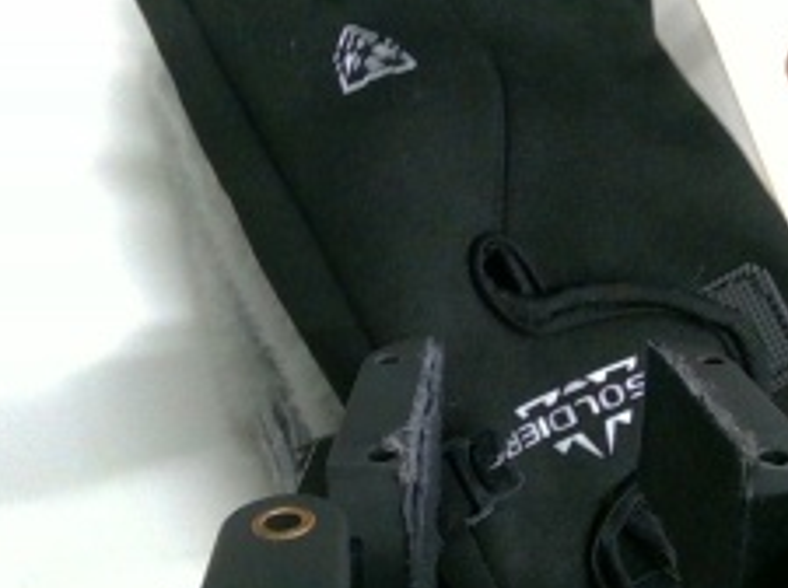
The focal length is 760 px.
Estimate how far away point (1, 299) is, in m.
0.172
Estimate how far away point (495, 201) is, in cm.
14.2
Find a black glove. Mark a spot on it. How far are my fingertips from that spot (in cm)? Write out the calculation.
Where the fingertips would meet: pixel (541, 404), depth ≈ 11.4 cm
Black glove: pixel (499, 197), depth ≈ 14.2 cm
Forward = object depth − fingertip depth = 14.2 − 11.4 = 2.8 cm
Right of the fingertips ≈ -0.5 cm
Down from the fingertips ≈ -3.7 cm
Distance = √(forward² + right² + down²) = √(2.8² + (-0.5)² + (-3.7)²) = 4.7 cm
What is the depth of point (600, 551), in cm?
13.9
